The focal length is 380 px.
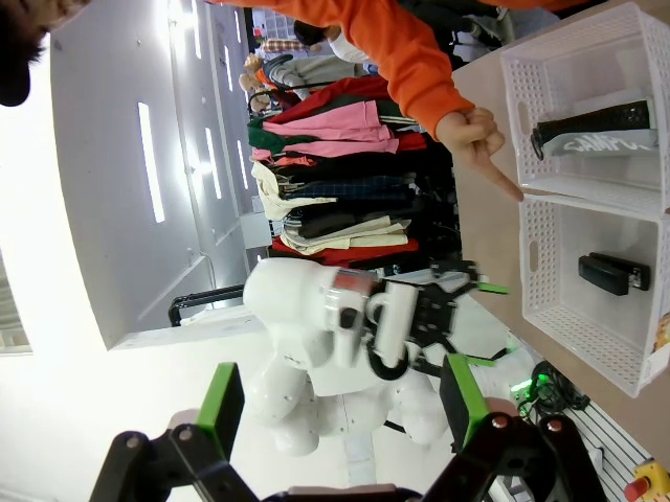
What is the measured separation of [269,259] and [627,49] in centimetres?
54.6

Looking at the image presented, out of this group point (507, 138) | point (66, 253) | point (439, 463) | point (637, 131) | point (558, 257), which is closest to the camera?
point (637, 131)

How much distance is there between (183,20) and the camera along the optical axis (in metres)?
4.198

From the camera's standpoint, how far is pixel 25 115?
156.4 centimetres

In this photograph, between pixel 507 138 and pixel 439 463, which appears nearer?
pixel 507 138

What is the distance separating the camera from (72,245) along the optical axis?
1786mm

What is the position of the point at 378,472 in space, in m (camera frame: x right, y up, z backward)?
(0.254, -1.352, -2.106)

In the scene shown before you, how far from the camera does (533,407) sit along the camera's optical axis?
84.4 cm

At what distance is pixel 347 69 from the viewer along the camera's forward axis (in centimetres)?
272.9

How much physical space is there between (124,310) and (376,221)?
1743mm

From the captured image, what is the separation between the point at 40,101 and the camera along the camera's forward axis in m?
1.562

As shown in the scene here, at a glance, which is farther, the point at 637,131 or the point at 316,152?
the point at 316,152

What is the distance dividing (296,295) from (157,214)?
3.029 m

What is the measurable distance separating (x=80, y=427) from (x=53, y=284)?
1.098 m

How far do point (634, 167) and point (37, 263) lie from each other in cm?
260.8

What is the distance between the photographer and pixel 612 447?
578 millimetres

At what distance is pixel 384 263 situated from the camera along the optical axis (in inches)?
88.65

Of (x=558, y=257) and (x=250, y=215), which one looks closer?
(x=558, y=257)

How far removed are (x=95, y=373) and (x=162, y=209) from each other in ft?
5.516

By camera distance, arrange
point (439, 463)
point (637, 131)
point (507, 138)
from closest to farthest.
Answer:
point (637, 131) → point (507, 138) → point (439, 463)

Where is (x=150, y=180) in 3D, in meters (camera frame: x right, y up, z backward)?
(-1.632, 0.661, -2.990)

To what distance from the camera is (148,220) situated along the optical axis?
9.407 ft

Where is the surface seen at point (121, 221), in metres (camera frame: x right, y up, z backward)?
(-1.552, 0.252, -2.425)
